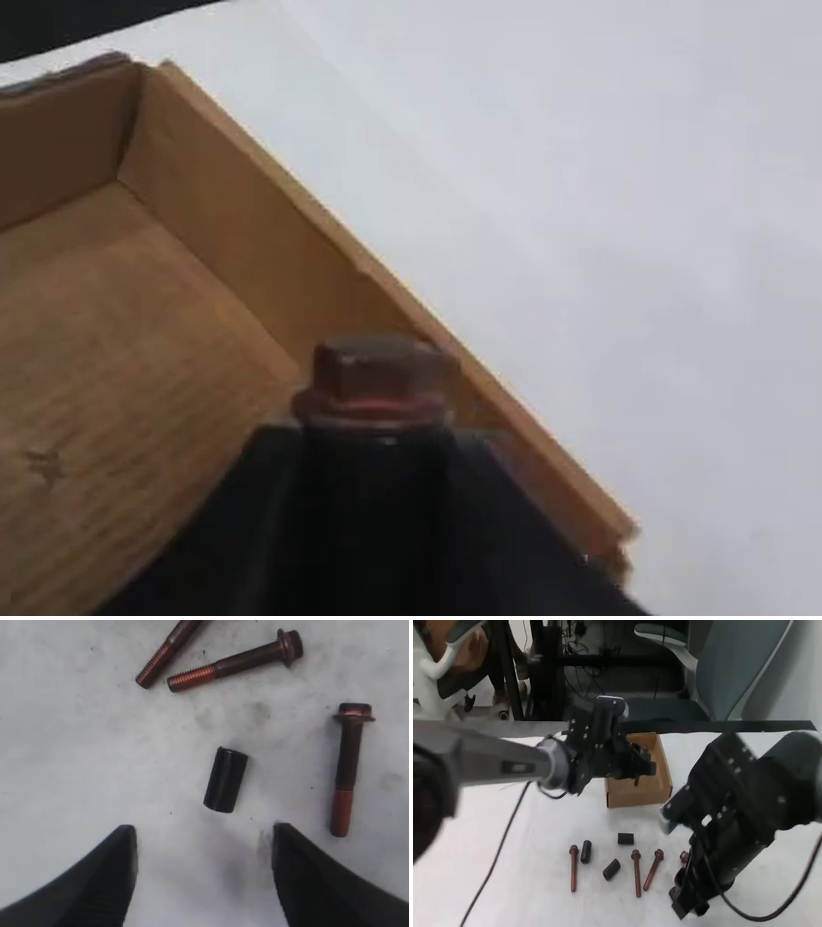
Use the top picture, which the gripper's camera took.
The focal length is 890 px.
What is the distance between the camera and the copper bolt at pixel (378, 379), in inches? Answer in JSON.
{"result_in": 4.2}
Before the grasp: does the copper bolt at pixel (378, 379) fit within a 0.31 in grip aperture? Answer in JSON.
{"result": false}
